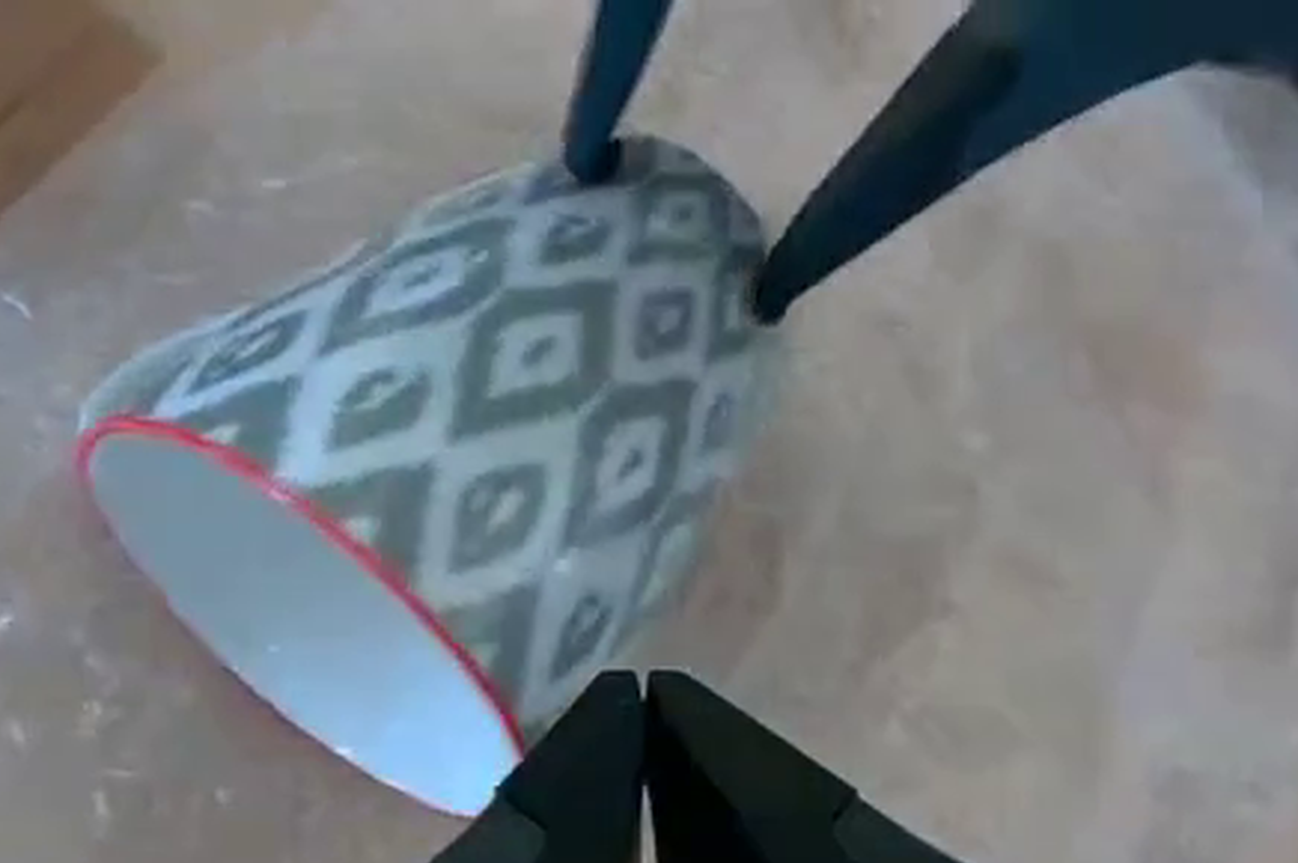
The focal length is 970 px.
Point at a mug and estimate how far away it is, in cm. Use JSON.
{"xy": [412, 459], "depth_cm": 12.8}
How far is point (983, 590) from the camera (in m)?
0.239
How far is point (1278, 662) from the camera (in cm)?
26.0
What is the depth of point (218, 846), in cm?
17.7
